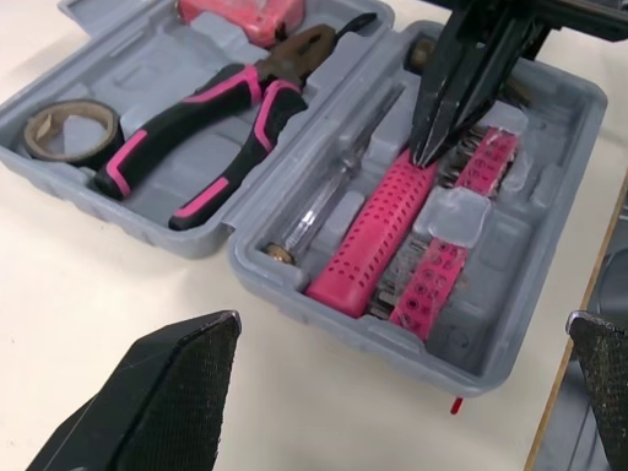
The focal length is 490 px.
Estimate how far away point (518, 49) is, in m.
0.214
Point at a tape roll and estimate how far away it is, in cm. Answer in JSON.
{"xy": [44, 125], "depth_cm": 22.4}
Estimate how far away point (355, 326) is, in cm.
18.5
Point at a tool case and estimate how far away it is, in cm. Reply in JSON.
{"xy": [142, 60], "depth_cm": 25.7}
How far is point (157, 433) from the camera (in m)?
0.064
